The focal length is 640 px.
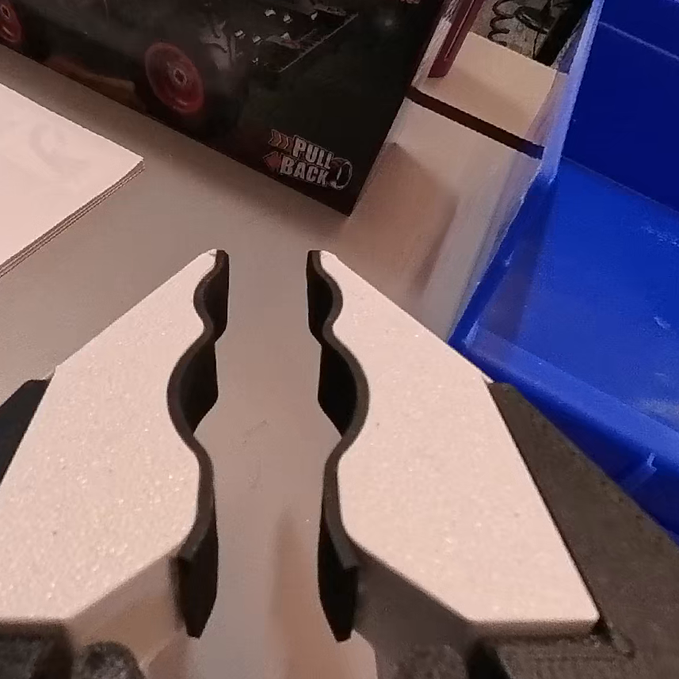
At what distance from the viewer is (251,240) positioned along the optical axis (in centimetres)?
26.8

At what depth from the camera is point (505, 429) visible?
89mm

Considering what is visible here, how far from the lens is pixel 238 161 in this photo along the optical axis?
302mm

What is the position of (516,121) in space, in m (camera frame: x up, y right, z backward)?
(0.149, 0.117, -0.444)

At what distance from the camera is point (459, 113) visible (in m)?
0.423

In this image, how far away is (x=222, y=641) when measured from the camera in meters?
0.163

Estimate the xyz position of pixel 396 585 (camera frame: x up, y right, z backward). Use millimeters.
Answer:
(-26, 5, -69)

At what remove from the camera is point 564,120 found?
0.649ft

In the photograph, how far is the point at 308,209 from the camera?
0.297 m

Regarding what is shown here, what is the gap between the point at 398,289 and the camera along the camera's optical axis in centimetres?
28.1

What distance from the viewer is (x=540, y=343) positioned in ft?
0.946
